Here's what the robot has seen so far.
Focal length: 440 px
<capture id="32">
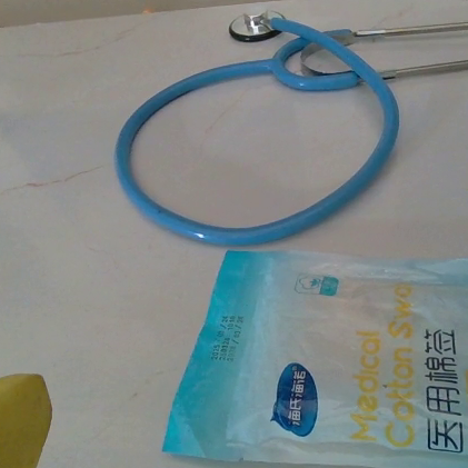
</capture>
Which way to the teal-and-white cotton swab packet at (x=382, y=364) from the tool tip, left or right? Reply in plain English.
Compared with the jaws, the teal-and-white cotton swab packet at (x=382, y=364) is off to the right.
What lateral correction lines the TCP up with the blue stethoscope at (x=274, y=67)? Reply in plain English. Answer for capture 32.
The lateral move that lines the hand up with the blue stethoscope at (x=274, y=67) is 0.6 cm to the right.
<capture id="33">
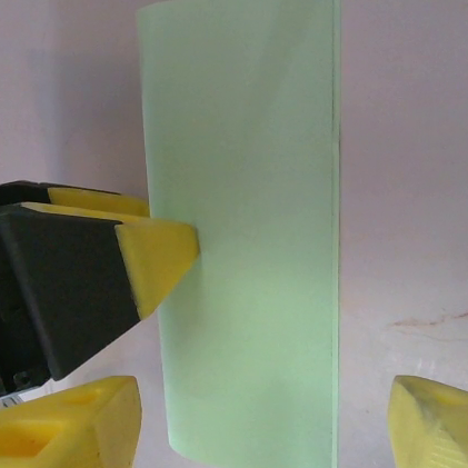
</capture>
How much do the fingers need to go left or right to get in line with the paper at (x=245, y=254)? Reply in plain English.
Centering the tool tip on the paper at (x=245, y=254) calls for a sideways translation of 0.8 cm to the left.
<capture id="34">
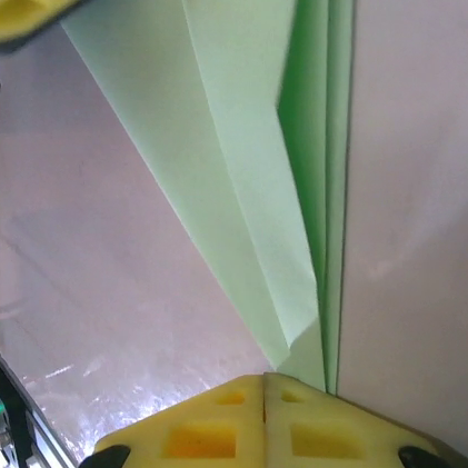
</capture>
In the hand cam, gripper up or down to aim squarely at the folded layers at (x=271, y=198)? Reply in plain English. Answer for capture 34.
Judging by the wrist camera, the tool tip reaches alignment with the folded layers at (x=271, y=198) by moving up.
